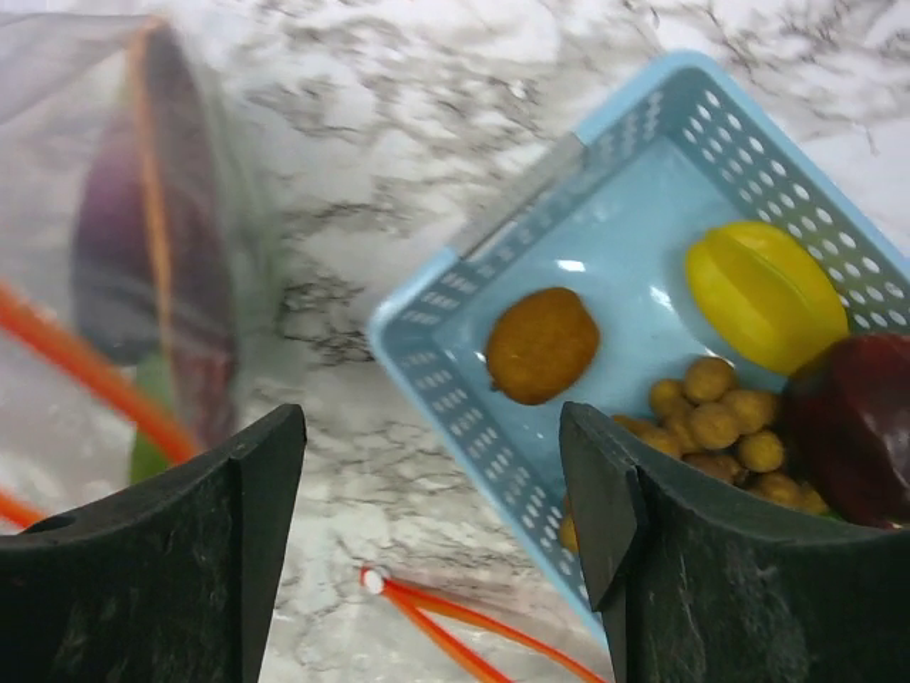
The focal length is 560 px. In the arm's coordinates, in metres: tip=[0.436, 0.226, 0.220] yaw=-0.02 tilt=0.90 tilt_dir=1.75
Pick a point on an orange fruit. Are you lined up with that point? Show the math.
Orange fruit: pixel (541, 346)
Going straight down, the gripper lands at: (511, 376)
Error right in the image ≈ 0.016 m
Error up in the image ≈ 0.016 m
Image right, in the arm's axes = (cos(yaw), sin(yaw)) = (cos(-0.02), sin(-0.02)) = (1.000, -0.020)
Image up, in the arm's axes = (-sin(yaw), cos(yaw)) = (0.020, 1.000)
Move = error right × image right + error up × image up = 0.016 × (1.000, -0.020) + 0.016 × (0.020, 1.000) = (0.016, 0.016) m
New position = tip + move = (0.436, 0.226) + (0.016, 0.016) = (0.452, 0.242) m
Distance to move = √(0.016² + 0.016²) = 0.023 m
Lined up (within 0.02 m)? 0.023 ≥ 0.02, so no
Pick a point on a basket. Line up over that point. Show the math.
Basket: pixel (442, 370)
Going straight down, the gripper lands at: (511, 376)
Error right in the image ≈ -0.043 m
Error up in the image ≈ 0.002 m
Image right, in the arm's axes = (cos(yaw), sin(yaw)) = (cos(-0.02), sin(-0.02)) = (1.000, -0.020)
Image up, in the arm's axes = (-sin(yaw), cos(yaw)) = (0.020, 1.000)
Move = error right × image right + error up × image up = -0.043 × (1.000, -0.020) + 0.002 × (0.020, 1.000) = (-0.043, 0.003) m
New position = tip + move = (0.436, 0.226) + (-0.043, 0.003) = (0.393, 0.229) m
Distance to move = √((-0.043)² + 0.003²) = 0.043 m
Lined up before moving (within 0.02 m)? 0.043 ≥ 0.02, so no
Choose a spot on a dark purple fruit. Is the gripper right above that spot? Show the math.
Dark purple fruit: pixel (860, 429)
Going straight down, the gripper lands at: (511, 376)
Error right in the image ≈ 0.149 m
Error up in the image ≈ -0.016 m
Image right, in the arm's axes = (cos(yaw), sin(yaw)) = (cos(-0.02), sin(-0.02)) = (1.000, -0.020)
Image up, in the arm's axes = (-sin(yaw), cos(yaw)) = (0.020, 1.000)
Move = error right × image right + error up × image up = 0.149 × (1.000, -0.020) + (-0.016) × (0.020, 1.000) = (0.149, -0.019) m
New position = tip + move = (0.436, 0.226) + (0.149, -0.019) = (0.585, 0.207) m
Distance to move = √(0.149² + (-0.019)²) = 0.150 m
Lined up (within 0.02 m)? 0.150 ≥ 0.02, so no
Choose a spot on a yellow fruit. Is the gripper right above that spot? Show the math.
Yellow fruit: pixel (767, 292)
Going straight down, the gripper lands at: (511, 376)
Error right in the image ≈ 0.129 m
Error up in the image ≈ 0.044 m
Image right, in the arm's axes = (cos(yaw), sin(yaw)) = (cos(-0.02), sin(-0.02)) = (1.000, -0.020)
Image up, in the arm's axes = (-sin(yaw), cos(yaw)) = (0.020, 1.000)
Move = error right × image right + error up × image up = 0.129 × (1.000, -0.020) + 0.044 × (0.020, 1.000) = (0.130, 0.041) m
New position = tip + move = (0.436, 0.226) + (0.130, 0.041) = (0.566, 0.267) m
Distance to move = √(0.130² + 0.041²) = 0.136 m
Lined up (within 0.02 m)? 0.136 ≥ 0.02, so no
